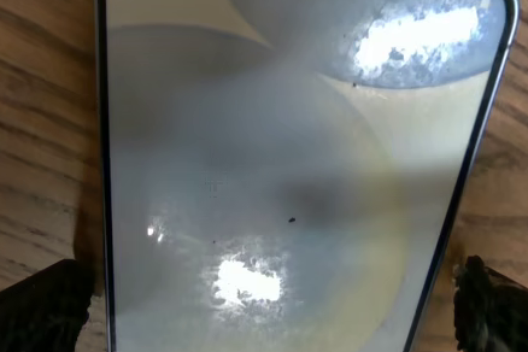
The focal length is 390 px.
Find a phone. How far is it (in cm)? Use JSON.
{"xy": [301, 58], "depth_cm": 7.2}
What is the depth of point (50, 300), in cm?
8.2
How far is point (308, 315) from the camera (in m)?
0.09
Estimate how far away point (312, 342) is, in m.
0.10
